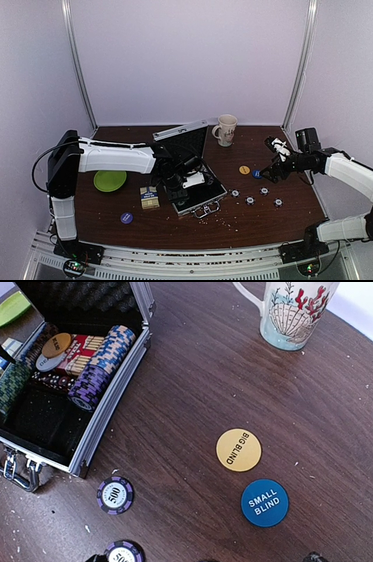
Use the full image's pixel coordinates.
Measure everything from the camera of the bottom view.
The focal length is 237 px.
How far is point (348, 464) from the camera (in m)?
0.243
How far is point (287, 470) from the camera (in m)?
0.240
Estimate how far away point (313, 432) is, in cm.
25.8
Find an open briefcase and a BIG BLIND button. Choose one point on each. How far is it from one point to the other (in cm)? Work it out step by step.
Open briefcase: pixel (115, 390), depth ≈ 25.0 cm
BIG BLIND button: pixel (238, 449), depth ≈ 24.5 cm
Difference across the image ≈ 15.2 cm
Depth difference = 25.0 − 24.5 = 0.5 cm
Straight-line distance = √(difference across the image² + depth difference²) = √(15.2² + 0.5²) = 15.2 cm
